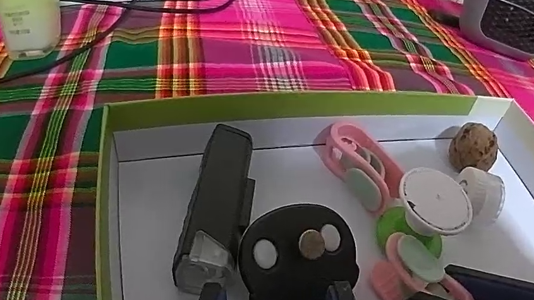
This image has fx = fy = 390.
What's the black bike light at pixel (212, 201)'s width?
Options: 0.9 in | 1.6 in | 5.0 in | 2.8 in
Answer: 0.9 in
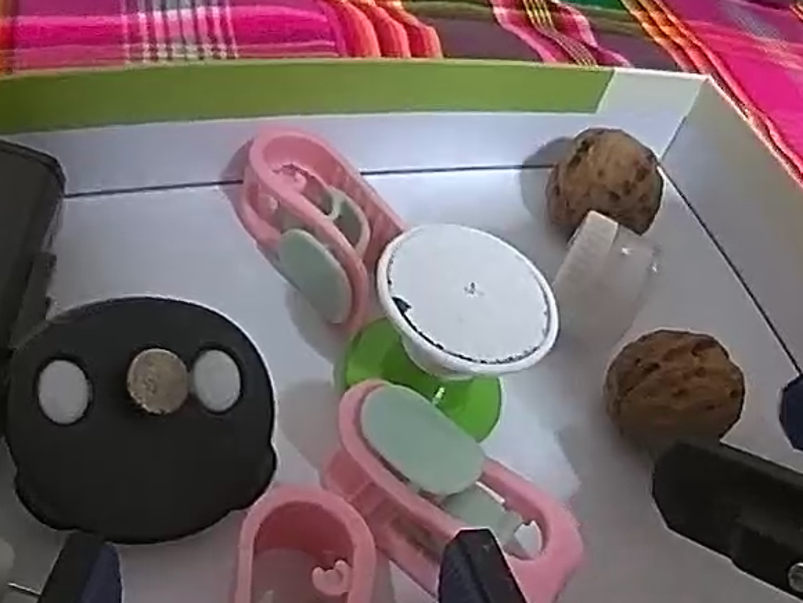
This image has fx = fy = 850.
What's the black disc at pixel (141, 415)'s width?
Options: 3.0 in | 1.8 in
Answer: 1.8 in
